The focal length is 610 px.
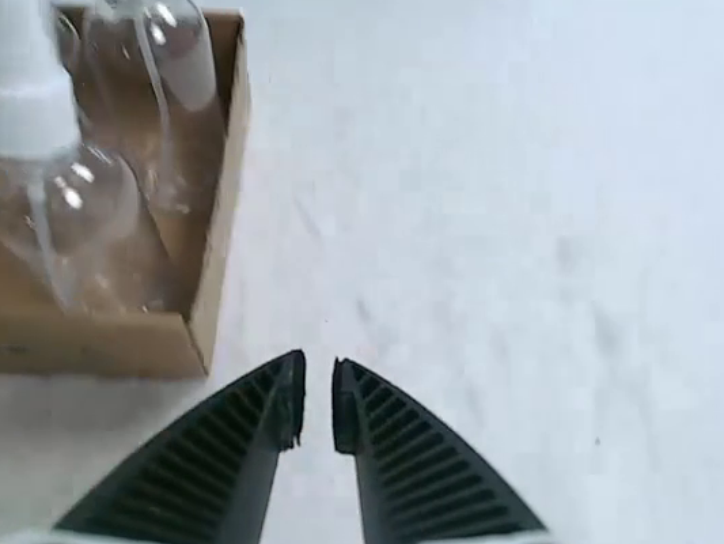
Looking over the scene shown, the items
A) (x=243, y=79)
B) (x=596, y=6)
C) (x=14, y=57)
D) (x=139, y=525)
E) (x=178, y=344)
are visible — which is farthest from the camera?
(x=596, y=6)

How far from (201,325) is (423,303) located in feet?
0.305

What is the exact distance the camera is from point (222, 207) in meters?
0.237

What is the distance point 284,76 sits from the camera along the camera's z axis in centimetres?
33.2

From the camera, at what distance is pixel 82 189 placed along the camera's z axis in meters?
0.183

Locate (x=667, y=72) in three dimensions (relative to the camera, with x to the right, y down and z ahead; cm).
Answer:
(17.2, -11.2, 35.3)

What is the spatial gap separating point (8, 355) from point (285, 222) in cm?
12.2

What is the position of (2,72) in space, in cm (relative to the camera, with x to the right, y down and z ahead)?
(-8.9, -5.0, 15.1)

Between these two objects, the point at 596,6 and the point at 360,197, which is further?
the point at 596,6

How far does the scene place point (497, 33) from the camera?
1.199ft

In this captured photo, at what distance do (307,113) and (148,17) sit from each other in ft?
0.408

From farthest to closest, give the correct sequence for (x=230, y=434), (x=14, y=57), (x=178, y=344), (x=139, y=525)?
1. (x=178, y=344)
2. (x=14, y=57)
3. (x=230, y=434)
4. (x=139, y=525)

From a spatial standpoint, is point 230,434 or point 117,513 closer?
point 117,513

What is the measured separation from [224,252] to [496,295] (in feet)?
0.385

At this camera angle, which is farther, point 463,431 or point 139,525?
point 463,431

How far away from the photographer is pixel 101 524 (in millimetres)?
81

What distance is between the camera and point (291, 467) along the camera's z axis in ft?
0.738

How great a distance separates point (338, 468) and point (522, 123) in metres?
0.201

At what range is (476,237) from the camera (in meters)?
0.279

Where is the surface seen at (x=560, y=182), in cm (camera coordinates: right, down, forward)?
(9.6, -4.3, 30.2)

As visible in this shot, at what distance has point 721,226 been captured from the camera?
295 millimetres

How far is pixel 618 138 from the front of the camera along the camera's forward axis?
0.321 meters

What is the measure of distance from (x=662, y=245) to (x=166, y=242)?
22.5 centimetres
